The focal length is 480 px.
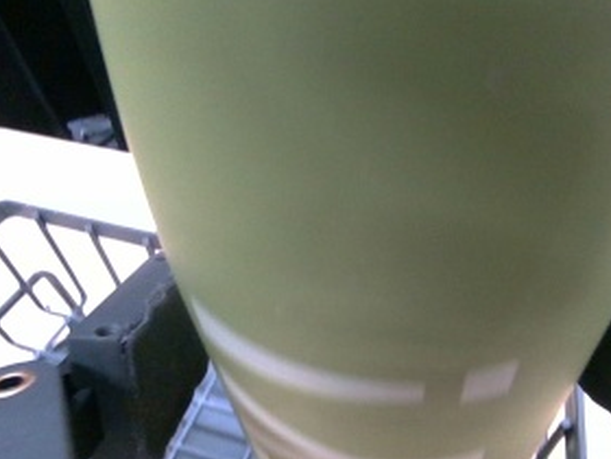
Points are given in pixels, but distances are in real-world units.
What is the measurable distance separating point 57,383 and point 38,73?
1.48 m

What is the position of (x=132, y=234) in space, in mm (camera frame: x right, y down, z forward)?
(-68, 2, 195)

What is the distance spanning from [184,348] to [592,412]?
0.721ft

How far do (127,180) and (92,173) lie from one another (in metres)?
0.03

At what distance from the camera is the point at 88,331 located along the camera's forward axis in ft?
0.23

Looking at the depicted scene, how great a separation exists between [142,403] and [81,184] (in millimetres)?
367

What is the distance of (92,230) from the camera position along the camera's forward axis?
0.653ft

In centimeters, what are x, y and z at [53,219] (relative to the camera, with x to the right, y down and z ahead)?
(-10.4, -0.4, 20.6)

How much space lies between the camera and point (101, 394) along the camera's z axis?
71 mm

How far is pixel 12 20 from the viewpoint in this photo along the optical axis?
121.5 cm

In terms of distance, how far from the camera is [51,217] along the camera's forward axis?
20.6 centimetres

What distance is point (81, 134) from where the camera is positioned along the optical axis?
1.50 m

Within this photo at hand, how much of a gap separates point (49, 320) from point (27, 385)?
10.20 inches

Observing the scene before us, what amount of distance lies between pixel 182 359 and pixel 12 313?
271mm

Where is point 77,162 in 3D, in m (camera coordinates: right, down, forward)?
(-0.193, -0.057, 0.423)

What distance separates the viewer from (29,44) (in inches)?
50.08

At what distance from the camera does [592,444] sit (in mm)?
206

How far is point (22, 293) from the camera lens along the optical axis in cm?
22.8
